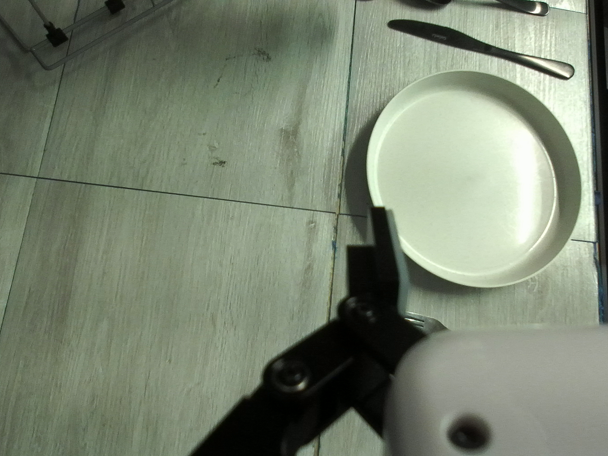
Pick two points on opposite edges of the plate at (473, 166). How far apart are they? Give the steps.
Real size ≈ 25.2 cm
Edge pixels: (415, 82), (536, 273)
Size in pixels = √((536 − 415)² + (273 − 82)²) = 226 px
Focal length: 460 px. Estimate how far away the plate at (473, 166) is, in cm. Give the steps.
Distance from the camera = focal length × real size / size in pixels = 460 × 25.2 / 226 = 51.3 cm
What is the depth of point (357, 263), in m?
0.129
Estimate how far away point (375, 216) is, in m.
0.135
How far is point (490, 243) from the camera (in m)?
0.510
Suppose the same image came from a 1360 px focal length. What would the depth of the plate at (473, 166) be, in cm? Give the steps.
Distance from the camera = focal length × real size / size in pixels = 1360 × 25.2 / 226 = 151.6 cm
